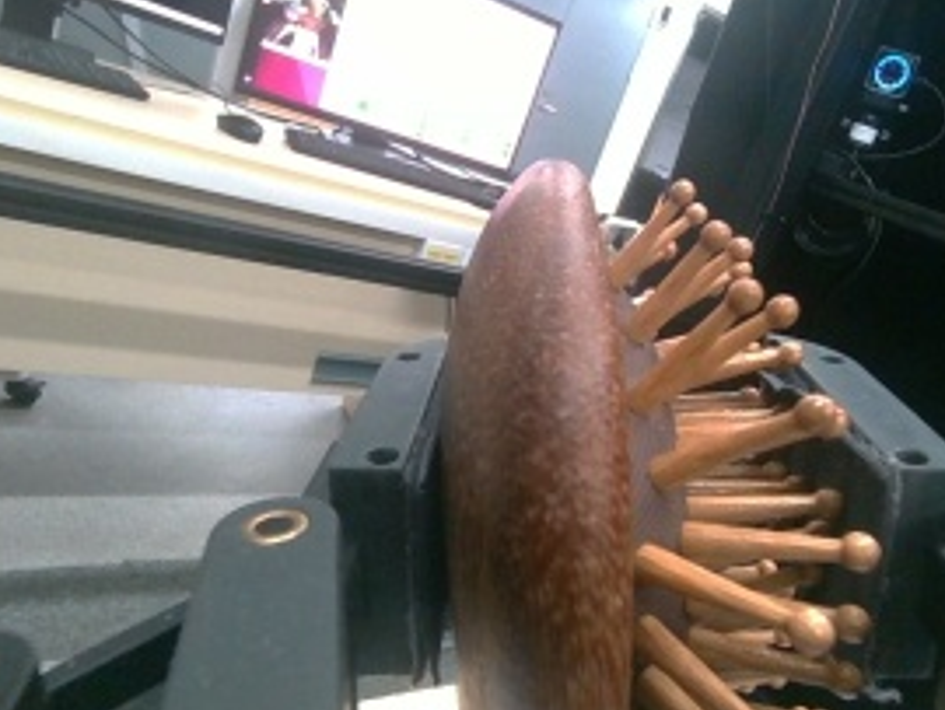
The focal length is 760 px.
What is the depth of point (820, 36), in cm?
123.0
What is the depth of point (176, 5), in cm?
137.5
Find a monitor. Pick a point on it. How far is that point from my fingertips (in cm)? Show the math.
Where the fingertips would meet: pixel (601, 403), depth ≈ 11.4 cm
Monitor: pixel (390, 47), depth ≈ 154.3 cm
Forward = object depth - fingertip depth = 154.3 - 11.4 = 142.9 cm
Right of the fingertips ≈ -30.9 cm
Down from the fingertips ≈ -63.3 cm
Straight-line distance = √(forward² + right² + down²) = √(142.9² + (-30.9)² + (-63.3)²) = 159.3 cm
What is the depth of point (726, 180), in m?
1.323
